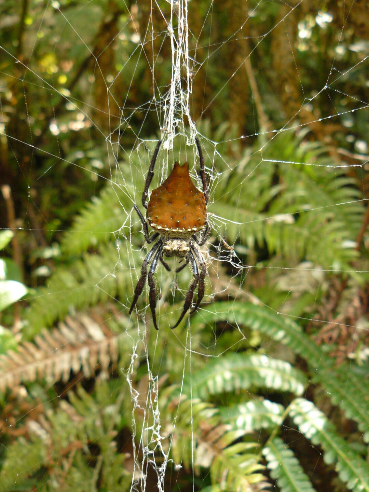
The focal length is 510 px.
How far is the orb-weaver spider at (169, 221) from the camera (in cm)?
14.0
